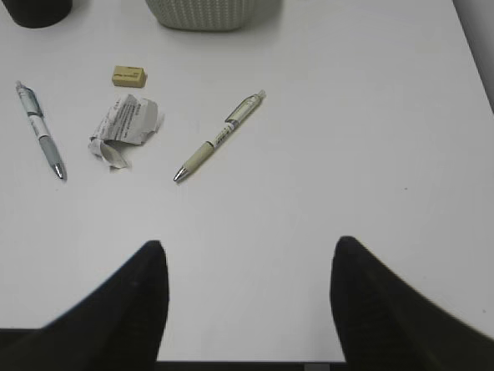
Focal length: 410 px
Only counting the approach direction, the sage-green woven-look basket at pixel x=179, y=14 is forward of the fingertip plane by 42.3 centimetres.
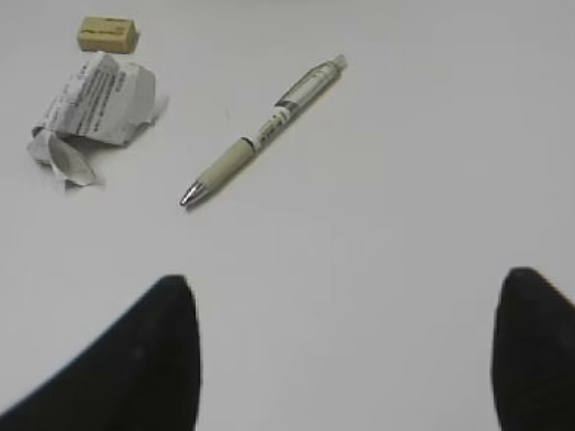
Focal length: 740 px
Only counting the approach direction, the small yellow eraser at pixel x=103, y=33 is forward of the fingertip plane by 37.4 centimetres.
